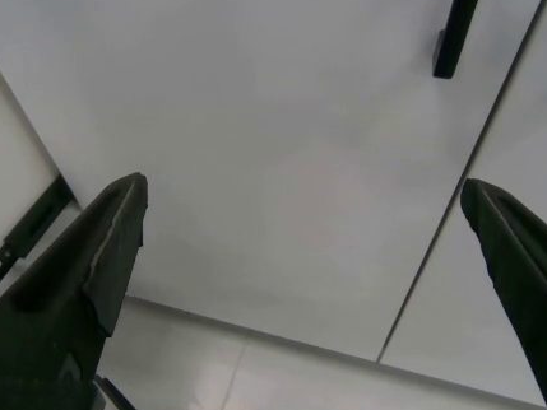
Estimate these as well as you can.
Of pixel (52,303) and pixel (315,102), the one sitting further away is pixel (315,102).
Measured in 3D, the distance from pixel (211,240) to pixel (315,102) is 233 mm.
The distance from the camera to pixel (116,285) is 98 mm.
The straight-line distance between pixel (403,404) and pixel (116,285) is 657 mm.
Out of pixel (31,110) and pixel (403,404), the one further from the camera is pixel (403,404).
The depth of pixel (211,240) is 470 mm.
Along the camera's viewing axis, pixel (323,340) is 579 mm out.
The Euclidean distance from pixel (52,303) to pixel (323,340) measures 541 mm.
